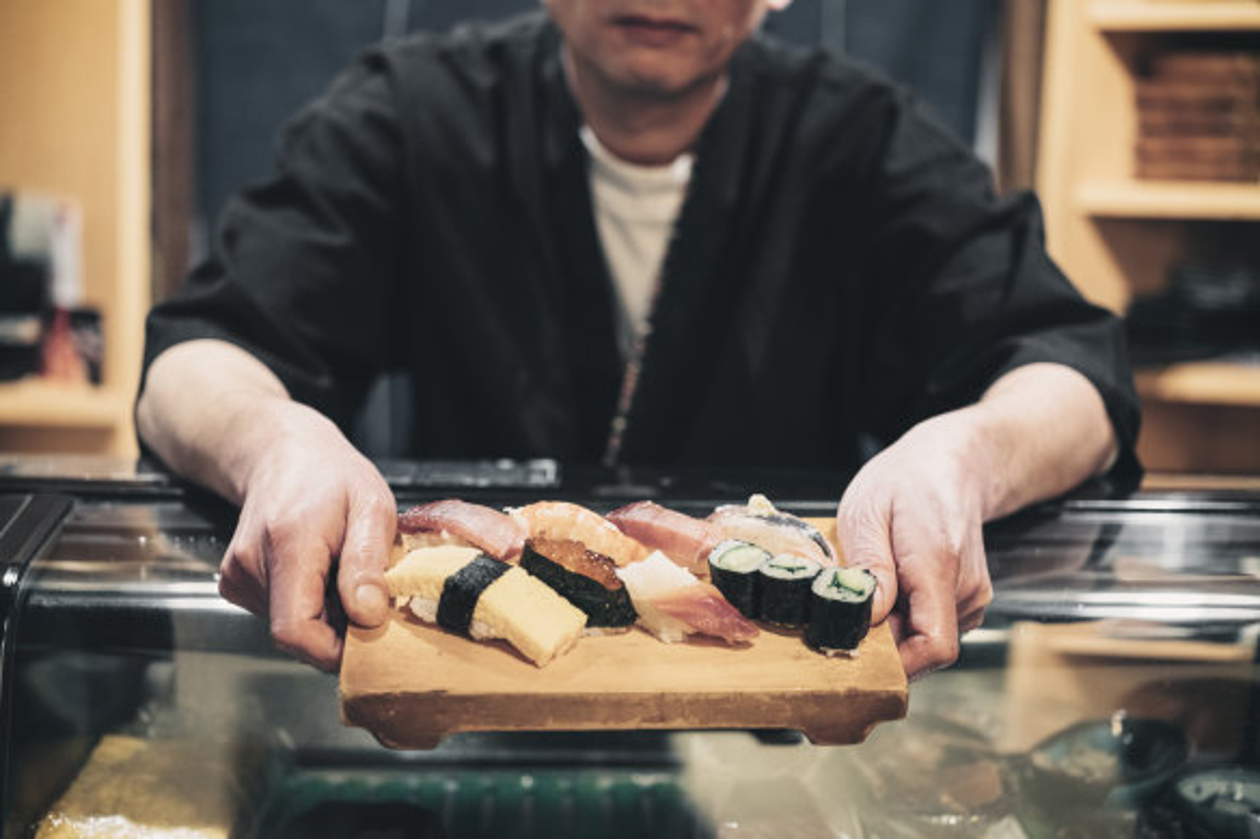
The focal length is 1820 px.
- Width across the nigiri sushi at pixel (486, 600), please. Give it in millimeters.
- I'd put it at 34 mm.
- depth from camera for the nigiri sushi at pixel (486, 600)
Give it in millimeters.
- Roughly 755 mm.
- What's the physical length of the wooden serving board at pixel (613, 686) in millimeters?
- It comes to about 228 mm.
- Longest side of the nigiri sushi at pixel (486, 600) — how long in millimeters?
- Around 84 mm long.
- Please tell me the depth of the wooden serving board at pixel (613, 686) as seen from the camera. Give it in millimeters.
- 727 mm, roughly.
